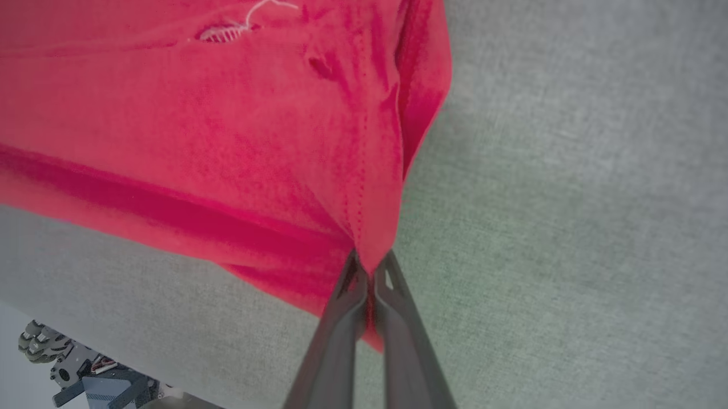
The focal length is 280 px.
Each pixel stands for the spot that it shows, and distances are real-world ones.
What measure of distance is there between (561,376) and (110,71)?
243 millimetres

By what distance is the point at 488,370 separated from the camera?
129mm

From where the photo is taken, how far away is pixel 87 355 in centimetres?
42.2

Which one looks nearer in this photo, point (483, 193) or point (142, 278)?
point (483, 193)

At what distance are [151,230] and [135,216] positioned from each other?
1.0cm

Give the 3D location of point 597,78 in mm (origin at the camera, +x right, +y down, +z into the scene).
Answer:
(86, -47, 101)

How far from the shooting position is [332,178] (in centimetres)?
10.7

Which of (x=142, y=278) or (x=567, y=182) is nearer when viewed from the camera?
(x=567, y=182)

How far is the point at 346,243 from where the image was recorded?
0.116 meters

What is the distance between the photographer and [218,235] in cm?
12.5

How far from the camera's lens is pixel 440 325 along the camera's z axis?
0.417 ft

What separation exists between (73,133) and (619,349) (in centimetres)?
26.4

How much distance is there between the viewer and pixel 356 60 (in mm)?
100

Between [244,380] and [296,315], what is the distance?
62 millimetres

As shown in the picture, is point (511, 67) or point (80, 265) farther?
point (80, 265)

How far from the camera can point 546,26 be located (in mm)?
100

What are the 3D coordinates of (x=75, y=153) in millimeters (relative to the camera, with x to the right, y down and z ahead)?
(-137, -24, 128)
